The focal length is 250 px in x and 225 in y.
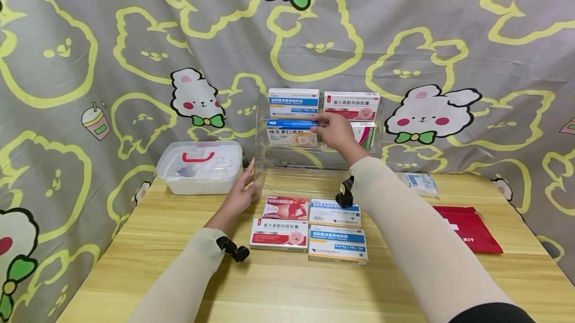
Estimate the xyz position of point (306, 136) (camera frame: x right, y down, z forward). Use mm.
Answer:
(48, -69, 619)

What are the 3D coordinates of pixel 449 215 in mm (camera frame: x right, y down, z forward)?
(392, 144, 602)

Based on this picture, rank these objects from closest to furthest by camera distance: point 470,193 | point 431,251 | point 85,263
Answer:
point 431,251 → point 85,263 → point 470,193

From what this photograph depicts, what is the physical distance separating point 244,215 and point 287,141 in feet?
0.80

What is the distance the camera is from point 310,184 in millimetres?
722

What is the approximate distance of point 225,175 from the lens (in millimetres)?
657

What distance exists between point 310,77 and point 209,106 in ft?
0.92

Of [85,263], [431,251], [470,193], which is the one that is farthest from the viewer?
[470,193]

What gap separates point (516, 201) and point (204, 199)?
2.690ft

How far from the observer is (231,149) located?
71.4 cm

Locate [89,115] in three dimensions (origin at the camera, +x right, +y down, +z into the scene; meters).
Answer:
(-0.410, -0.105, 0.514)

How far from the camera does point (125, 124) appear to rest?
2.070 feet

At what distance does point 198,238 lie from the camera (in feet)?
1.59

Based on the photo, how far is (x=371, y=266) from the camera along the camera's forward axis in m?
0.54

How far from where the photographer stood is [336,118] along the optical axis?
519 mm

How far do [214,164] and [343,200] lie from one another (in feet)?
1.28

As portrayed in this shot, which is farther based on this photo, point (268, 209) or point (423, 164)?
point (423, 164)

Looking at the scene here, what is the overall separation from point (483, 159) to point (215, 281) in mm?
745

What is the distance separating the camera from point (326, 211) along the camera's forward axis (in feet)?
2.06

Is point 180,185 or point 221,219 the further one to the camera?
point 180,185

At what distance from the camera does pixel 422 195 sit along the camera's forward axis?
654mm

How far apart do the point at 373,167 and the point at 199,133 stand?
21.18 inches
